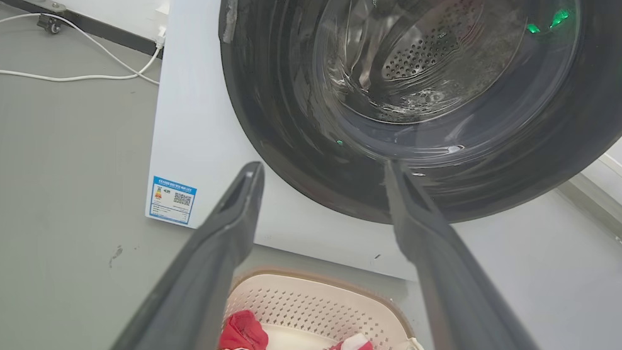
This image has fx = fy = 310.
> Would you say the spot at pixel [514, 97] or the basket at pixel [315, 310] is farther from the camera?
the basket at pixel [315, 310]
> Give me the direct distance from the basket at pixel [315, 310] to the spot at pixel [67, 185].
53.4 cm
> camera distance: the spot at pixel [160, 178] less than the spot at pixel [67, 185]?
yes
> I'd like the distance from the camera to the spot at pixel [321, 207].
55.2 cm
> I'm trying to figure out if the spot at pixel [605, 272] or the spot at pixel [314, 197] is closer to the camera. Which?
the spot at pixel [314, 197]
> Give me the depth of the spot at pixel [0, 97].
70.6 cm
> Estimate the real-world distance between the spot at pixel [321, 207] and the spot at pixel [160, 178].
27.2 cm
